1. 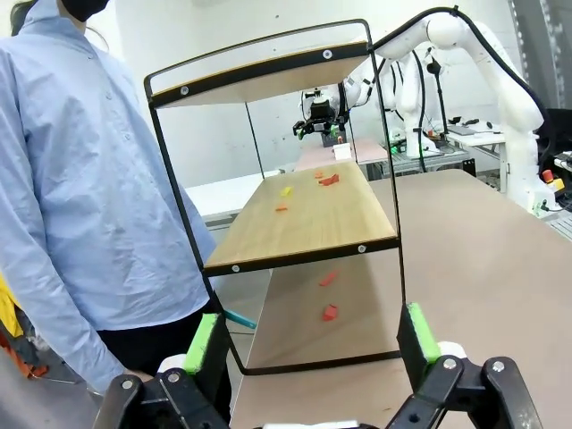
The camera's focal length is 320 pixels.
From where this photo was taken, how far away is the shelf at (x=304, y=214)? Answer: 406 mm
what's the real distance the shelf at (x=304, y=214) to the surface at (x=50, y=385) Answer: 2069 mm
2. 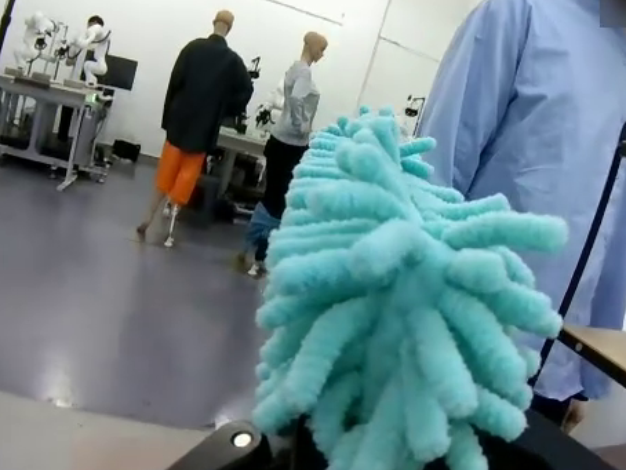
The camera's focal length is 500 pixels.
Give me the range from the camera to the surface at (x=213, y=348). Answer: 2409 mm
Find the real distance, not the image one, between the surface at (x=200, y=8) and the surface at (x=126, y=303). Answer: 4307 mm
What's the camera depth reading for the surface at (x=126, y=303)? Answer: 2572 mm
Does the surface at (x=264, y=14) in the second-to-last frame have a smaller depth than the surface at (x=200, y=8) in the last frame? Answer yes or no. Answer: yes
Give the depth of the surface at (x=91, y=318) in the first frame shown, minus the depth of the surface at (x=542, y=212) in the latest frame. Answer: -153 mm
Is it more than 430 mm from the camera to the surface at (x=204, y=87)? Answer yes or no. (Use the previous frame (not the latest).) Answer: no
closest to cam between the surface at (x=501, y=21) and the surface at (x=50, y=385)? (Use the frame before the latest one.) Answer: the surface at (x=50, y=385)
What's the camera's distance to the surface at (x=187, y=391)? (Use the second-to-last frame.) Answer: 87 mm
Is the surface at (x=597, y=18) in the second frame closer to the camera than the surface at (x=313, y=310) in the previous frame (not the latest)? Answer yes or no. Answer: no
